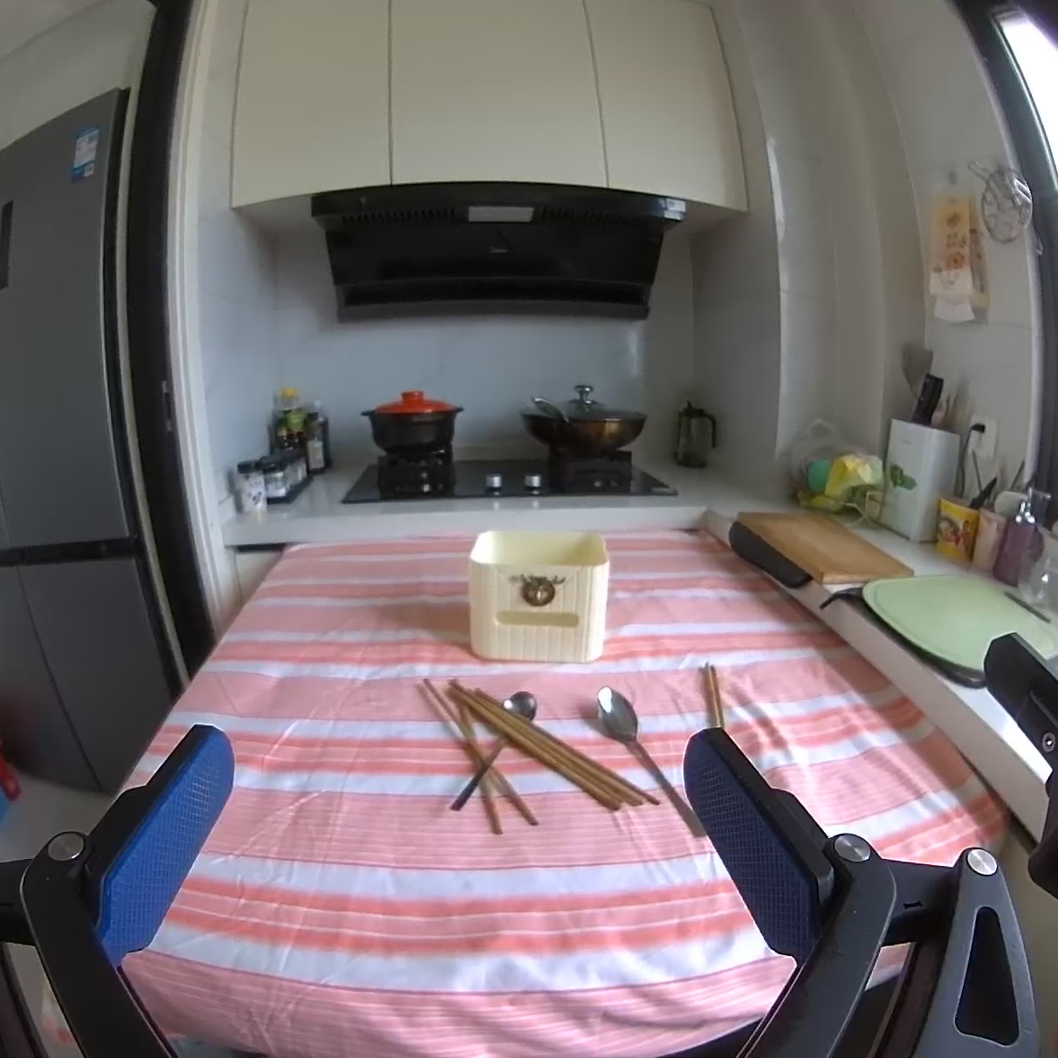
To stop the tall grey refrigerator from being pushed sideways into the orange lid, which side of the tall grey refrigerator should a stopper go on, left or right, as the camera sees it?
right
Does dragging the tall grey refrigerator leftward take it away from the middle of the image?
yes
